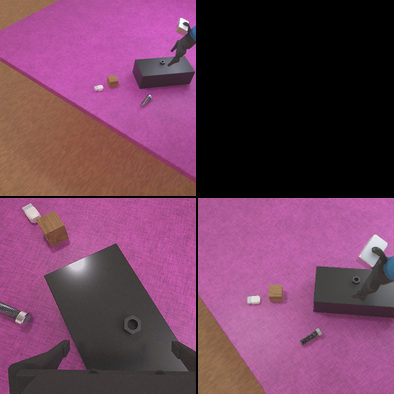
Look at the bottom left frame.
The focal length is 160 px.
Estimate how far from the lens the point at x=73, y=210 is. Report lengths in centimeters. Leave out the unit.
33.9
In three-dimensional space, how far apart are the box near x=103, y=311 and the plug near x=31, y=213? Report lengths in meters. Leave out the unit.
0.255
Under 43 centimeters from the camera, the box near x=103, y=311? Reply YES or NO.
YES
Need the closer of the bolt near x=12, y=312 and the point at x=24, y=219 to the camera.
bolt near x=12, y=312
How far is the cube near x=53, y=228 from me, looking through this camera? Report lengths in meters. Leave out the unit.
0.282
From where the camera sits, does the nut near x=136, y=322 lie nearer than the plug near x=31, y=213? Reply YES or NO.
YES
